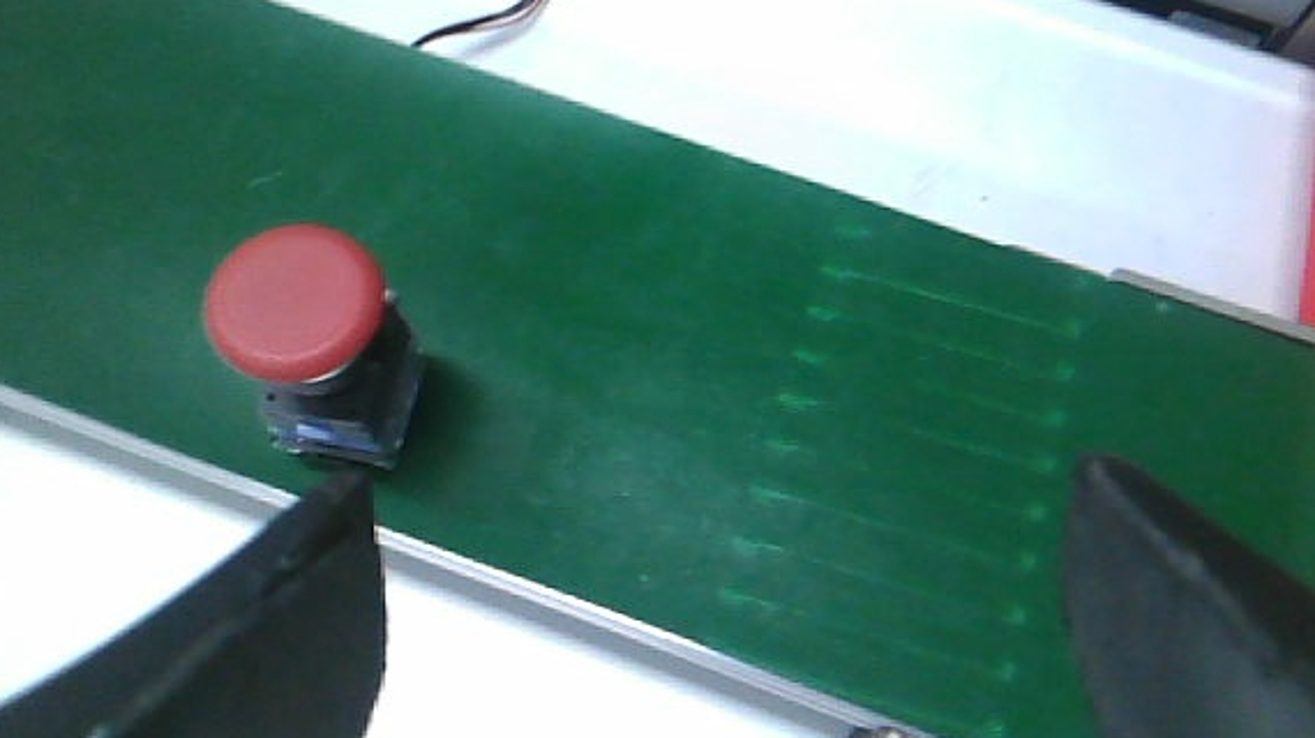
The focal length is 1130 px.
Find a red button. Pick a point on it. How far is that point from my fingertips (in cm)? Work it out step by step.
Where the fingertips would meet: at (746, 552), depth ≈ 11.7 cm
Red button: at (296, 300), depth ≈ 26.1 cm
Forward = object depth − fingertip depth = 26.1 − 11.7 = 14.4 cm
Right of the fingertips ≈ -9.9 cm
Down from the fingertips ≈ -1.8 cm
Straight-line distance = √(forward² + right² + down²) = √(14.4² + (-9.9)² + (-1.8)²) = 17.6 cm
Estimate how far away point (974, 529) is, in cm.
31.7
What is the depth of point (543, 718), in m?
0.351
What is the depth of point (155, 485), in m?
0.376
